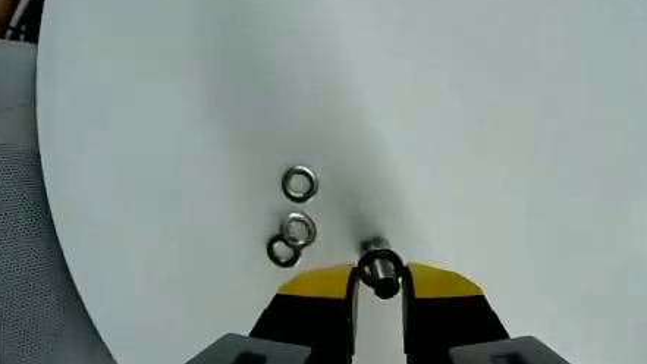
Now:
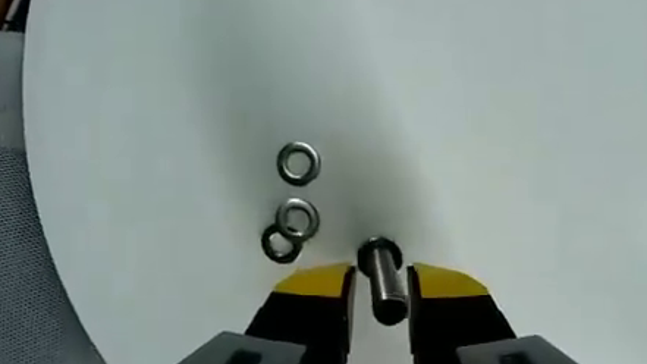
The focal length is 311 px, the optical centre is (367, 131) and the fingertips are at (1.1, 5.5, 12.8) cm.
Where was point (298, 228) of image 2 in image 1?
[299, 238]
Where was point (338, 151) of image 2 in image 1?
[333, 169]
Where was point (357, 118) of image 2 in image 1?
[350, 143]
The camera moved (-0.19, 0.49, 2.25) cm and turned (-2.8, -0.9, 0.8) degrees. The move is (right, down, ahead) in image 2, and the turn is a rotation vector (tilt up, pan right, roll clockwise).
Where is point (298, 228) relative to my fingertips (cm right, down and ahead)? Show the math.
In image 1: (299, 238)
Lens distortion: small
With the camera's turn undone = (299, 238) rotated by (2.8, 0.9, -0.8) degrees = (306, 222)
Shift in x = 306 - 298 = 8 px, too small to triangulate
Depth ≈ 12.8 cm
Right of the camera ≈ -3.0 cm
Down from the camera ≈ 4.2 cm
From the fingertips = (right, down, depth) - fingertips = (-3.0, 4.2, 12.8) - (1.1, 5.5, 12.8) = (-4.1, -1.3, 0.0) cm
Between the fingers? maybe
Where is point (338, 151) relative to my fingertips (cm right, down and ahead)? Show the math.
In image 1: (333, 169)
Lens distortion: small
With the camera's turn undone = (333, 169) rotated by (2.8, 0.9, -0.8) degrees = (339, 154)
Shift in y = 154 - 151 = 3 px, too small to triangulate
Depth ≈ 13.3 cm
Right of the camera = (x - centre x) * depth / focal length = (338 - 367) * 13.3 / 311 = -1.2 cm
Down from the camera = (y - centre y) * depth / focal length = (151 - 131) * 13.3 / 311 = 0.9 cm
From the fingertips = (right, down, depth) - fingertips = (-1.2, 0.9, 13.3) - (1.1, 5.5, 12.8) = (-2.3, -4.6, 0.5) cm
Between the fingers? no
